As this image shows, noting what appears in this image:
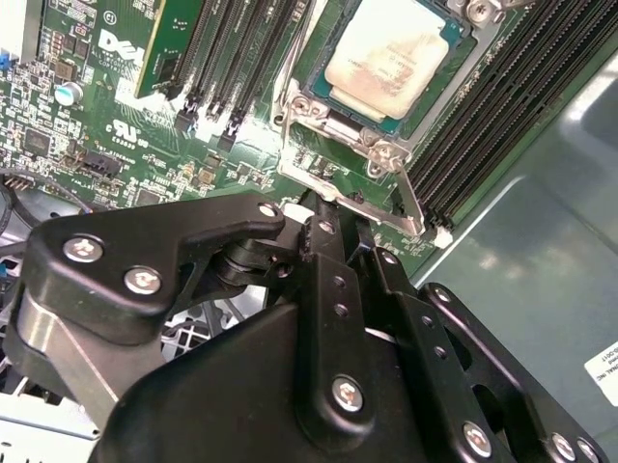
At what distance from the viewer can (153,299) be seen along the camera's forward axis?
2.59 inches

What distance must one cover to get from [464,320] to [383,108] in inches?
4.09

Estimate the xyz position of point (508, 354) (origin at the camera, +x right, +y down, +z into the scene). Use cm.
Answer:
(5.5, 3.4, 10.4)

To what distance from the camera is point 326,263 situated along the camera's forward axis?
97mm

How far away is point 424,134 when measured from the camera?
18.8 cm

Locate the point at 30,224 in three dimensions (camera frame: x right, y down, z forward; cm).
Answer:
(-15.3, -0.3, 20.9)

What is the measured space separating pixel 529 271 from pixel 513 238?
0.069 feet

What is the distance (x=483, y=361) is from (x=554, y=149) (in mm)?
131

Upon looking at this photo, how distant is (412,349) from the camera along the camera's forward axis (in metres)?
0.084

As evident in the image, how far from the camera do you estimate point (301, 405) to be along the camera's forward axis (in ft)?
0.201

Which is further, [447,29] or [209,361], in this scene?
[447,29]

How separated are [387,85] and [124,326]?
14.7cm

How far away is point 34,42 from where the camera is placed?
0.527ft

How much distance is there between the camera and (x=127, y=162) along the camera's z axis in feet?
0.644

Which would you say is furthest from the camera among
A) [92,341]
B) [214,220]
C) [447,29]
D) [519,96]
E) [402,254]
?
[402,254]

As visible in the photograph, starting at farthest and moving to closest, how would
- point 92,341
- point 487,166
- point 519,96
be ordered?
1. point 487,166
2. point 519,96
3. point 92,341

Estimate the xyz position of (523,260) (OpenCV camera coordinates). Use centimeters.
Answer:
(9.9, 1.4, 17.5)

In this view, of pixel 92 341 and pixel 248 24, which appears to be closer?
pixel 92 341

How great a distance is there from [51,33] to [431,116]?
0.565ft

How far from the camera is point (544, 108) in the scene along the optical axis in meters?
0.181

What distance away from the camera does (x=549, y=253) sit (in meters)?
0.164

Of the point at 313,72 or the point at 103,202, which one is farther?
the point at 103,202

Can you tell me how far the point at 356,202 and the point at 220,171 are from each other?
0.267ft
